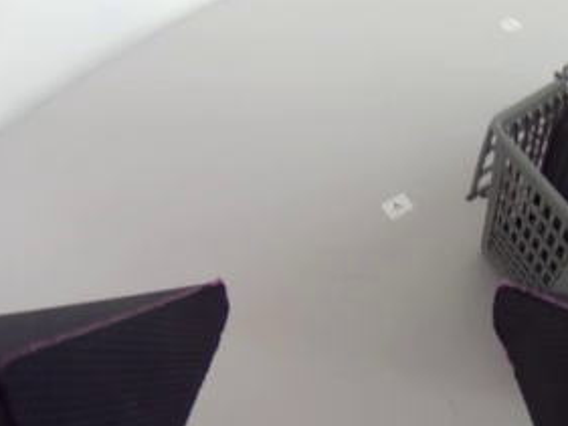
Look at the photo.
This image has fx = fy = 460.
Give me the depth of the surface at (429, 118).
[A] 0.079 meters
[B] 0.163 meters
[C] 0.338 meters
[D] 0.702 meters
[C]
Seen from the camera, which is farther off, the surface at (405, 410) or the surface at (9, 309)?
[A] the surface at (405, 410)
[B] the surface at (9, 309)
[B]
Range to the surface at (564, 95)?
[A] 0.191 meters
[B] 0.092 meters
[A]
